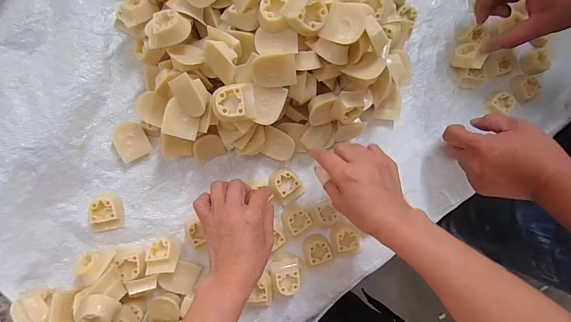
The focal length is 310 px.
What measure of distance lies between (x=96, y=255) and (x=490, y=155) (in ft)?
1.575

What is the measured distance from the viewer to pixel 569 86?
0.498 meters

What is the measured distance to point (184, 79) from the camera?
33.0cm

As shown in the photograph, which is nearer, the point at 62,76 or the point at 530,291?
the point at 530,291

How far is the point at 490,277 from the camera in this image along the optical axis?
0.265 meters

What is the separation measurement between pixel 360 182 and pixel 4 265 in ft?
1.388

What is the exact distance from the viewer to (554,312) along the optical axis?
9.45 inches

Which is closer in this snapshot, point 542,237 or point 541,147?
point 541,147

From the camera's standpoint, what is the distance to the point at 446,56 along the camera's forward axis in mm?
477

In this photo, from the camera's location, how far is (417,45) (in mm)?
473

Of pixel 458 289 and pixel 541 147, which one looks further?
pixel 541 147

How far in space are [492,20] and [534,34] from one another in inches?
3.67

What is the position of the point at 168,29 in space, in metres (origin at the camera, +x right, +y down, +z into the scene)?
(-0.124, -0.139, 0.332)

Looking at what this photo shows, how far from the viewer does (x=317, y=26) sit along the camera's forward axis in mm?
321

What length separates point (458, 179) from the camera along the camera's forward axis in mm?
470

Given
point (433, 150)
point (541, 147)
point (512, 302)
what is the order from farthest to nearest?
point (433, 150) > point (541, 147) > point (512, 302)

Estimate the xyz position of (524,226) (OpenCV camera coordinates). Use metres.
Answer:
(0.385, 0.106, 0.505)

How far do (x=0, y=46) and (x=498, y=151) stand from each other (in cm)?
60.6

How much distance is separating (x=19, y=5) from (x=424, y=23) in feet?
1.782

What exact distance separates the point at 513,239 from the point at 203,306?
517 mm

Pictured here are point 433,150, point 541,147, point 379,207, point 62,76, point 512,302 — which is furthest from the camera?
point 433,150

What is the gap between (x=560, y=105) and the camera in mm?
495

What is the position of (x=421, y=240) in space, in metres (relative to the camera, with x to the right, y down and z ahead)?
(0.129, 0.075, 0.298)
